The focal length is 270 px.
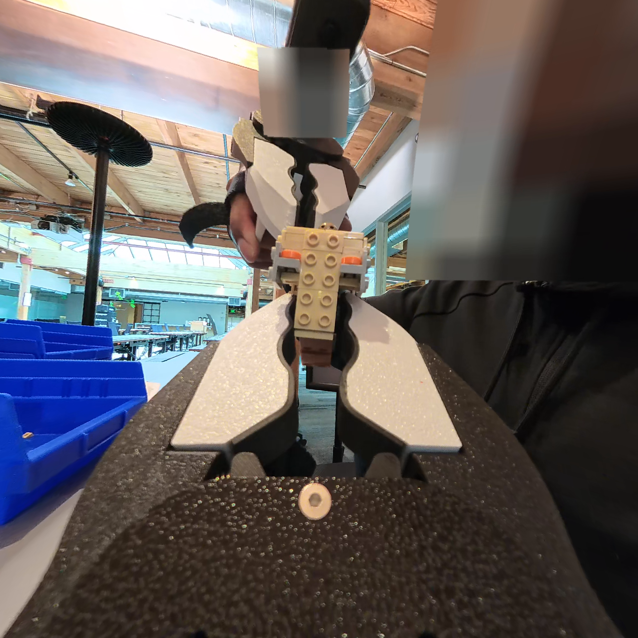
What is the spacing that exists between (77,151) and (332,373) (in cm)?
481.6

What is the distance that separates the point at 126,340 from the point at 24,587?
4664mm

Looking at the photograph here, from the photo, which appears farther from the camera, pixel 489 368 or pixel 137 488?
pixel 489 368

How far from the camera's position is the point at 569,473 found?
0.591 ft

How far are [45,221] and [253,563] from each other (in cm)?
697.9

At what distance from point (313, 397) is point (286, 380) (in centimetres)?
311.0

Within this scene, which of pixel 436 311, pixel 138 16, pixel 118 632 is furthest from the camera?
pixel 138 16

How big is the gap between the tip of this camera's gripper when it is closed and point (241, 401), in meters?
0.081

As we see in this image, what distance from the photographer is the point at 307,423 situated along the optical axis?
7.525ft

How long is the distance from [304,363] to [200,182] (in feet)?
17.390

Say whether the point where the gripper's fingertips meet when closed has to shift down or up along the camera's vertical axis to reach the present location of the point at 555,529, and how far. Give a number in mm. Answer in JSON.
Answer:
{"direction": "down", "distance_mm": 50}

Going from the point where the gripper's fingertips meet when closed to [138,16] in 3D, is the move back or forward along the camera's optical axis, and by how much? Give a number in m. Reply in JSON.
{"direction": "forward", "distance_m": 1.514}

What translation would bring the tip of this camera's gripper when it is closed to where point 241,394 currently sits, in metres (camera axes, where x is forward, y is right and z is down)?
(-0.069, -0.021, 0.032)

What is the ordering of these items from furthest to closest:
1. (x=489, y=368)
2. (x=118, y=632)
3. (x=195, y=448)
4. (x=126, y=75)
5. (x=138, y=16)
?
1. (x=126, y=75)
2. (x=138, y=16)
3. (x=489, y=368)
4. (x=195, y=448)
5. (x=118, y=632)

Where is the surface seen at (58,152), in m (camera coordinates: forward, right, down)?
(3.820, -3.711, -2.378)

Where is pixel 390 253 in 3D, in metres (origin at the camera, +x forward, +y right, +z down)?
(4.385, 1.168, -1.080)

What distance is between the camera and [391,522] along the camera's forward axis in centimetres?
4.7

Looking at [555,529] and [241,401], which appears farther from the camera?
[241,401]

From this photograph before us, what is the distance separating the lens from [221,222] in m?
0.204

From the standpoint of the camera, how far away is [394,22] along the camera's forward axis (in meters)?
2.032

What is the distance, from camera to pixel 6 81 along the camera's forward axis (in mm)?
1783

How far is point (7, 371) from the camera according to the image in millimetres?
368

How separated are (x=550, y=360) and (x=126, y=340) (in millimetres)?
4819

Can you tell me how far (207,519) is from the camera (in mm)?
47

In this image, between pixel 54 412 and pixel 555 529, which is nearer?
pixel 555 529

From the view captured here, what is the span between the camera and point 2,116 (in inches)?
105.16

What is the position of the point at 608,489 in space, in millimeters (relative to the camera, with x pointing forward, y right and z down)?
(162, 175, 103)
